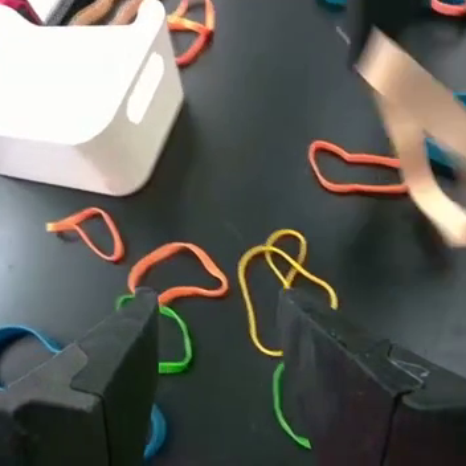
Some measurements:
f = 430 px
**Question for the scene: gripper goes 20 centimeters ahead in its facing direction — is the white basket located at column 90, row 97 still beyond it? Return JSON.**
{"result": true}

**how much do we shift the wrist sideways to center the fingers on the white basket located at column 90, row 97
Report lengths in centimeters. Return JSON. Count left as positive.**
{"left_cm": 9.7}

